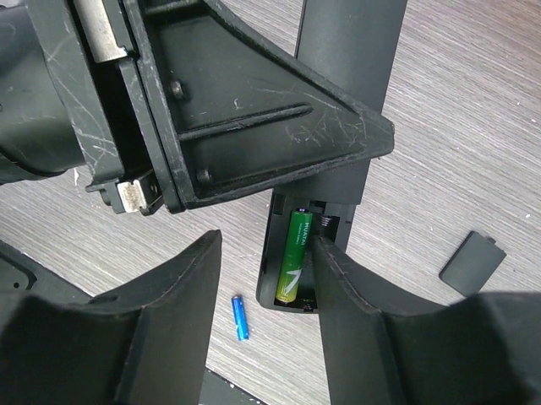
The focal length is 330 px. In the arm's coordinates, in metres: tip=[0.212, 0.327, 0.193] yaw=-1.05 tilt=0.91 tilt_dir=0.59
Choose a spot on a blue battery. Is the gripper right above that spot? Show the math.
Blue battery: pixel (241, 317)
Going straight down, the gripper lands at: (265, 242)
Offset right in the image ≈ -0.039 m
Offset up in the image ≈ -0.088 m
Image right, in the arm's axes = (cos(yaw), sin(yaw)) = (cos(-1.05), sin(-1.05)) = (0.498, -0.867)
Image up, in the arm's axes = (-sin(yaw), cos(yaw)) = (0.867, 0.498)
Move = offset right · image right + offset up · image up = -0.039 · (0.498, -0.867) + (-0.088) · (0.867, 0.498) = (-0.096, -0.010) m
Goal = tip + move = (0.212, 0.327) + (-0.096, -0.010) = (0.116, 0.317) m
Distance to move = √((-0.096)² + (-0.010)²) = 0.097 m
Lined up (within 0.02 m)? 0.097 ≥ 0.02, so no
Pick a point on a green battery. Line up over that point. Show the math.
Green battery: pixel (294, 257)
Going straight down, the gripper lands at: (265, 242)
Offset right in the image ≈ 0.013 m
Offset up in the image ≈ -0.006 m
Image right, in the arm's axes = (cos(yaw), sin(yaw)) = (cos(-1.05), sin(-1.05)) = (0.498, -0.867)
Image up, in the arm's axes = (-sin(yaw), cos(yaw)) = (0.867, 0.498)
Move = offset right · image right + offset up · image up = 0.013 · (0.498, -0.867) + (-0.006) · (0.867, 0.498) = (0.001, -0.014) m
Goal = tip + move = (0.212, 0.327) + (0.001, -0.014) = (0.213, 0.313) m
Distance to move = √(0.001² + (-0.014)²) = 0.014 m
Lined up already (within 0.02 m)? 0.014 < 0.02, so yes
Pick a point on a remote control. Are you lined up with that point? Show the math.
Remote control: pixel (338, 67)
Going straight down, the gripper lands at: (265, 242)
Offset right in the image ≈ 0.029 m
Offset up in the image ≈ 0.067 m
Image right, in the arm's axes = (cos(yaw), sin(yaw)) = (cos(-1.05), sin(-1.05)) = (0.498, -0.867)
Image up, in the arm's axes = (-sin(yaw), cos(yaw)) = (0.867, 0.498)
Move = offset right · image right + offset up · image up = 0.029 · (0.498, -0.867) + 0.067 · (0.867, 0.498) = (0.073, 0.008) m
Goal = tip + move = (0.212, 0.327) + (0.073, 0.008) = (0.285, 0.335) m
Distance to move = √(0.073² + 0.008²) = 0.073 m
Lined up (within 0.02 m)? 0.073 ≥ 0.02, so no
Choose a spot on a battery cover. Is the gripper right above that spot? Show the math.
Battery cover: pixel (472, 263)
Going straight down, the gripper lands at: (265, 242)
Offset right in the image ≈ 0.179 m
Offset up in the image ≈ -0.034 m
Image right, in the arm's axes = (cos(yaw), sin(yaw)) = (cos(-1.05), sin(-1.05)) = (0.498, -0.867)
Image up, in the arm's axes = (-sin(yaw), cos(yaw)) = (0.867, 0.498)
Move = offset right · image right + offset up · image up = 0.179 · (0.498, -0.867) + (-0.034) · (0.867, 0.498) = (0.060, -0.172) m
Goal = tip + move = (0.212, 0.327) + (0.060, -0.172) = (0.272, 0.155) m
Distance to move = √(0.060² + (-0.172)²) = 0.182 m
Lined up (within 0.02 m)? 0.182 ≥ 0.02, so no
